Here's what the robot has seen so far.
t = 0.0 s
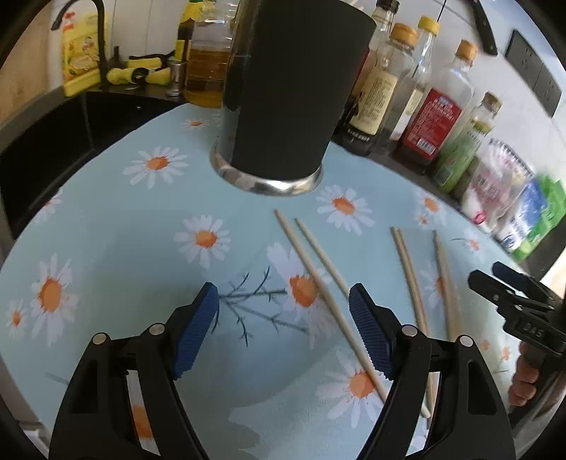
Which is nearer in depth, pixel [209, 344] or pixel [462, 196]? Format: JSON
{"result": "pixel [209, 344]"}
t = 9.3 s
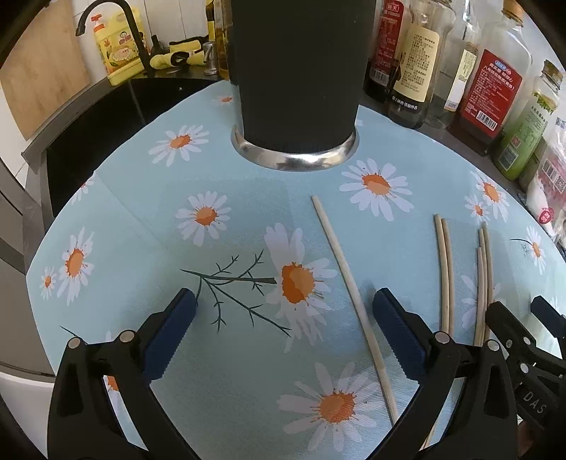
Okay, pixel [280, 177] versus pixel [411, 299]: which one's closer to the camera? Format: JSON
{"result": "pixel [411, 299]"}
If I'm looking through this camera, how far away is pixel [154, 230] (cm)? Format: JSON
{"result_cm": 13.6}
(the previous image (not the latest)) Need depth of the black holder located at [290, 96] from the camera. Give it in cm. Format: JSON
{"result_cm": 12.6}
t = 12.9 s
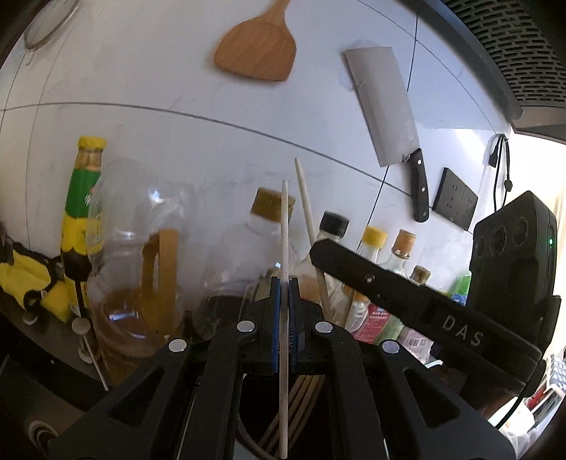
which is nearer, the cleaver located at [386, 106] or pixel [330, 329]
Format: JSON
{"result": "pixel [330, 329]"}
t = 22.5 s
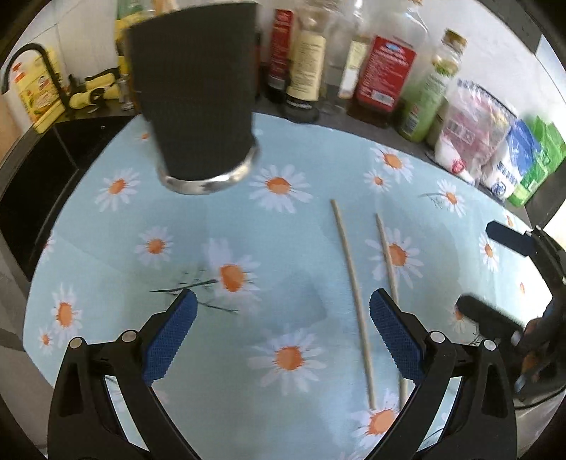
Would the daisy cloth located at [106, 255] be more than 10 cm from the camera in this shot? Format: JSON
{"result": true}
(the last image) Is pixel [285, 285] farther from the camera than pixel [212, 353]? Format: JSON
{"result": true}
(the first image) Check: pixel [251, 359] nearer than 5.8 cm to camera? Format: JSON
{"result": false}
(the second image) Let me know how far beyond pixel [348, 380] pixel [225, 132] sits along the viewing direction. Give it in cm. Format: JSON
{"result_cm": 10.1}
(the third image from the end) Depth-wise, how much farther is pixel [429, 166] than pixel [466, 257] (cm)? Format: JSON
{"result_cm": 4.7}
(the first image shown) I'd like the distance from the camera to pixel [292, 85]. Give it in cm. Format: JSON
{"result_cm": 12.0}
